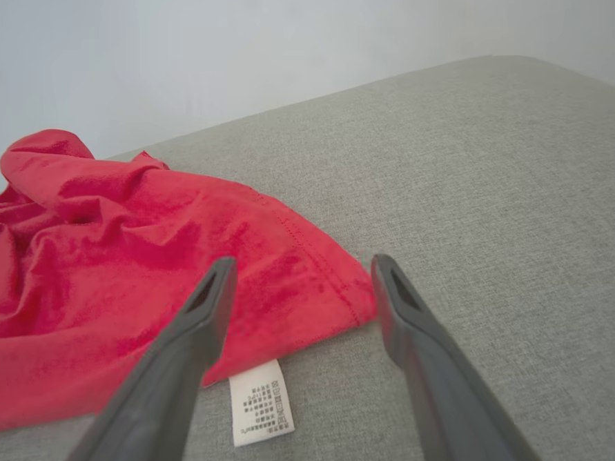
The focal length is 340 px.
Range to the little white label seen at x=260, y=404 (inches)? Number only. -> 5.7
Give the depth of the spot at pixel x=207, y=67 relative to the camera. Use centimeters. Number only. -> 58.0
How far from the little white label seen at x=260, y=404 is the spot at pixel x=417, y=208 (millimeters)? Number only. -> 144
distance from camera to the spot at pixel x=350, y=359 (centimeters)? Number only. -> 15.1
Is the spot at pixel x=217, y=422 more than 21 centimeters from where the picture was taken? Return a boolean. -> false
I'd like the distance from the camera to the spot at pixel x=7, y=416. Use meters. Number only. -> 0.167
